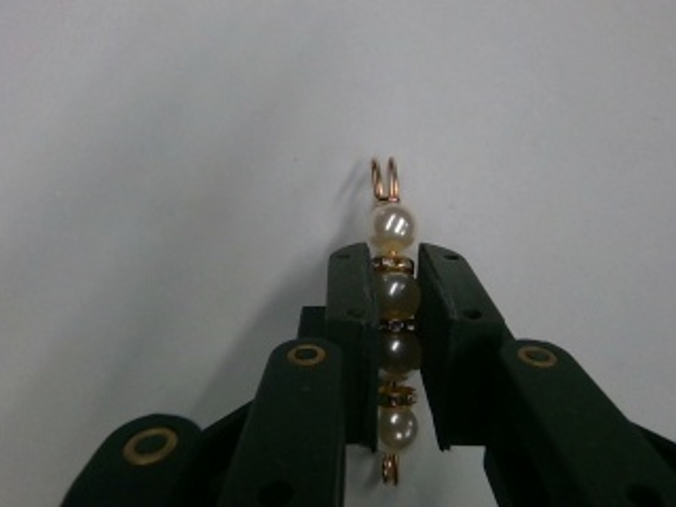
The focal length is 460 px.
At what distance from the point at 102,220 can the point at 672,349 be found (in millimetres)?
154

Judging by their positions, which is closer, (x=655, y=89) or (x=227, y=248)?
(x=227, y=248)

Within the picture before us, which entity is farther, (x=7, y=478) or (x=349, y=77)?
(x=349, y=77)

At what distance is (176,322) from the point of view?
11.3 cm

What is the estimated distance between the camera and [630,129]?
0.134 meters

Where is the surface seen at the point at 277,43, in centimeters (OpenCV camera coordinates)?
(-1.7, -6.1, 13.3)

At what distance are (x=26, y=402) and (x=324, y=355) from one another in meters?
0.080

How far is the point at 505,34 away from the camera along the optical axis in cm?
13.9

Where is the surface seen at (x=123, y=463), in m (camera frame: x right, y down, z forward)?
(-0.026, 0.025, 0.055)

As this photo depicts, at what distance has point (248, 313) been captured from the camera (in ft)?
0.376

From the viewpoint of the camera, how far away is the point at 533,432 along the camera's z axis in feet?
0.190

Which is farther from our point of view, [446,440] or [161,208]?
[161,208]

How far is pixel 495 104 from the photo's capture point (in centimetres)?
13.3

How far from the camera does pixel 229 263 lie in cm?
11.7

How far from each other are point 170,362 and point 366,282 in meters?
0.056

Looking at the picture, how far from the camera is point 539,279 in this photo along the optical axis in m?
0.122

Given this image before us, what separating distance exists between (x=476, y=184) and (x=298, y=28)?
0.227 ft

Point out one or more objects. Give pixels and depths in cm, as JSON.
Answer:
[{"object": "pearl pin", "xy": [391, 317], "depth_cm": 9.0}]
